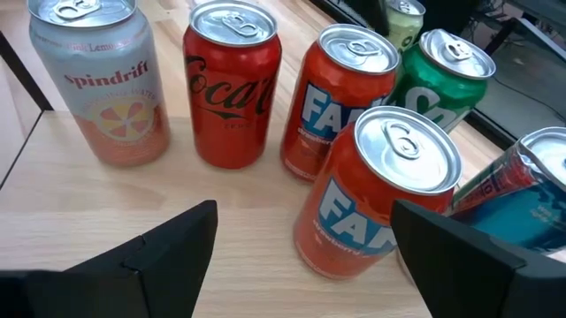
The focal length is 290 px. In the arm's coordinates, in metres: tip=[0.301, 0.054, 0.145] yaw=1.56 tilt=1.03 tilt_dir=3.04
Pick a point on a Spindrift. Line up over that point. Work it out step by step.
Spindrift: at (101, 79)
Spot straight below the gripper: (272, 290)
Offset right in the picture ≈ -0.115 m
Offset up in the picture ≈ 0.090 m
Picture right, in the arm's axes = (cos(yaw), sin(yaw)) = (cos(1.56), sin(1.56)) = (0.011, 1.000)
Picture up, in the arm's axes = (-sin(yaw), cos(yaw)) = (-1.000, 0.011)
Move = offset right * picture right + offset up * picture up = -0.115 * (0.011, 1.000) + 0.090 * (-1.000, 0.011) = (-0.091, -0.114) m
New position = tip + move = (0.301, 0.054) + (-0.091, -0.114) = (0.210, -0.060) m
Distance to move = sqrt((-0.091)^2 + (-0.114)^2) = 0.146 m
Lined up already (within 0.02 m)? 0.146 >= 0.02, so no
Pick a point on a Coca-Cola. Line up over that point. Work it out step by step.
Coca-Cola: at (232, 84)
Spot straight below the gripper: (272, 290)
Offset right in the picture ≈ -0.038 m
Offset up in the picture ≈ 0.095 m
Picture right, in the arm's axes = (cos(yaw), sin(yaw)) = (cos(1.56), sin(1.56)) = (0.011, 1.000)
Picture up, in the arm's axes = (-sin(yaw), cos(yaw)) = (-1.000, 0.011)
Move = offset right * picture right + offset up * picture up = -0.038 * (0.011, 1.000) + 0.095 * (-1.000, 0.011) = (-0.095, -0.037) m
New position = tip + move = (0.301, 0.054) + (-0.095, -0.037) = (0.206, 0.017) m
Distance to move = sqrt((-0.095)^2 + (-0.037)^2) = 0.102 m
Lined up already (within 0.02 m)? 0.102 >= 0.02, so no
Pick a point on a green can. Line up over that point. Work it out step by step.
Green can: at (451, 75)
Spot straight below the gripper: (272, 290)
Offset right in the picture ≈ 0.106 m
Offset up in the picture ≈ 0.111 m
Picture right, in the arm's axes = (cos(yaw), sin(yaw)) = (cos(1.56), sin(1.56)) = (0.011, 1.000)
Picture up, in the arm's axes = (-sin(yaw), cos(yaw)) = (-1.000, 0.011)
Move = offset right * picture right + offset up * picture up = 0.106 * (0.011, 1.000) + 0.111 * (-1.000, 0.011) = (-0.110, 0.107) m
New position = tip + move = (0.301, 0.054) + (-0.110, 0.107) = (0.191, 0.161) m
Distance to move = sqrt((-0.110)^2 + 0.107^2) = 0.153 m
Lined up already (within 0.02 m)? 0.153 >= 0.02, so no
